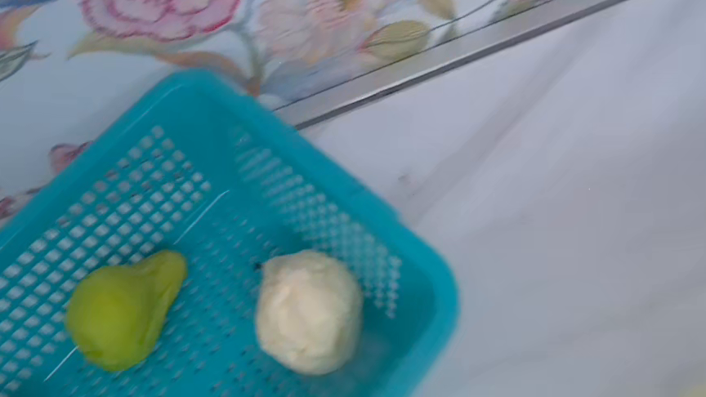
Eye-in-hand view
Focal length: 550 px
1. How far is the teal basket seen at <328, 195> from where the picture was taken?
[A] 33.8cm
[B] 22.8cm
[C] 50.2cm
A
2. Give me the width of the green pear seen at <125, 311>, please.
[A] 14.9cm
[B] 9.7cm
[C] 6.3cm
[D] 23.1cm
C
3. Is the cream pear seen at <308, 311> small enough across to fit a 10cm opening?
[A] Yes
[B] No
A
